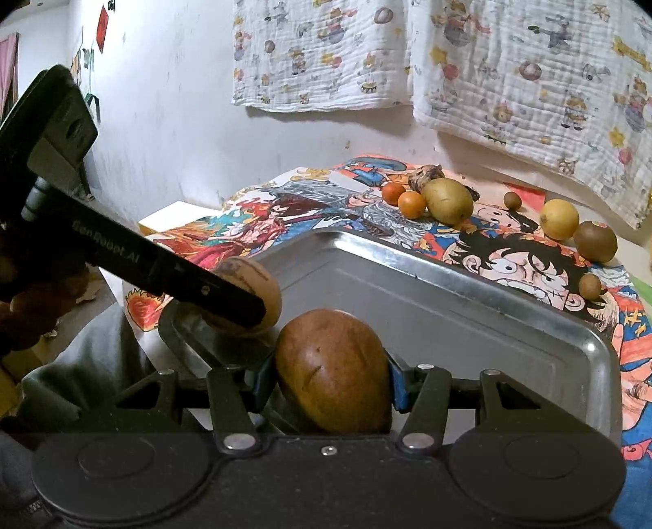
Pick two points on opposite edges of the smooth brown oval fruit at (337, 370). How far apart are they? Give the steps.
Real span ~ 4.3 cm
Opposite edges: (277, 373), (388, 369)
Span in pixels = sqrt((388 - 277)**2 + (373 - 369)**2) = 111 px
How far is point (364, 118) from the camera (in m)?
0.548
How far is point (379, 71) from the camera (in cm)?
44.1
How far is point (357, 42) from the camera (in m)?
0.442
